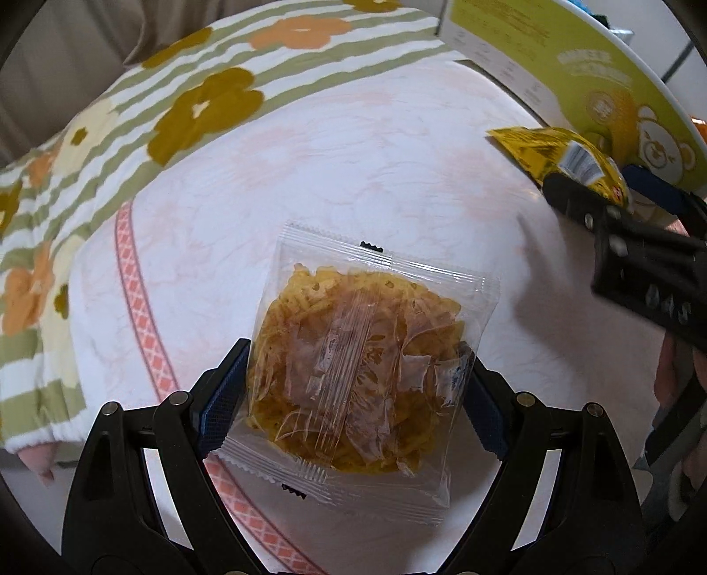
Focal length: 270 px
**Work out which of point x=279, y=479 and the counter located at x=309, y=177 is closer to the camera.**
Point x=279, y=479.

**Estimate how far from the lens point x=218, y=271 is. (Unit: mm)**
Approx. 129 millimeters.

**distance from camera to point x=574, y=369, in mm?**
Approx. 115 millimeters.

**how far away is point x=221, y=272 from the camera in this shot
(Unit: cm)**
Approx. 12.9 centimeters.

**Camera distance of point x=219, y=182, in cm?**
Approx. 14.7 centimeters.

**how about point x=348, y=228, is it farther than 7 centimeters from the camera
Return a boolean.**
True

